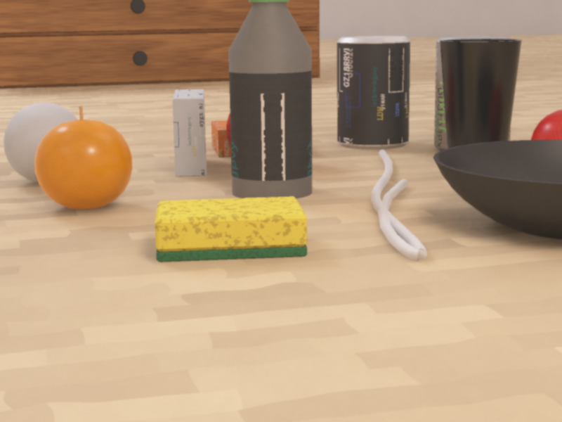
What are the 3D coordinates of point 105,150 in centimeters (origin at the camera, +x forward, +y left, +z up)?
(67.0, 12.2, 4.2)

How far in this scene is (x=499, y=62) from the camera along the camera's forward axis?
775mm

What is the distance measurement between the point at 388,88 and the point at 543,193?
423mm

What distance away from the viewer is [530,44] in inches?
129.56

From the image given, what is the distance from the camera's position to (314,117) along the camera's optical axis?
124.4 centimetres

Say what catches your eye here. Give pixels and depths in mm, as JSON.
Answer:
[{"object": "bottle", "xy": [270, 105], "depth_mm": 705}]

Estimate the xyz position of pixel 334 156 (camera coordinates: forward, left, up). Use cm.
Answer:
(92.5, -5.1, 5.2)

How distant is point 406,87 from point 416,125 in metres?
0.19

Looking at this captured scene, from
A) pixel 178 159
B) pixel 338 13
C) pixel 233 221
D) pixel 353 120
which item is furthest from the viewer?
pixel 338 13

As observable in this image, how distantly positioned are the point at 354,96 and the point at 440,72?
0.287 ft

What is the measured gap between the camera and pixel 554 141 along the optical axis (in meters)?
0.70

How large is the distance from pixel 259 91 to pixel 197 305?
27.0 cm

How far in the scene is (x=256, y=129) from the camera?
27.96 inches

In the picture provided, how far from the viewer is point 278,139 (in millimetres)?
710

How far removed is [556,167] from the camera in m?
0.70

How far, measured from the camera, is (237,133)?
721mm

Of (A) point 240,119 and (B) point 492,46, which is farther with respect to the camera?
(B) point 492,46

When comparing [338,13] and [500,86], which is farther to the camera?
[338,13]
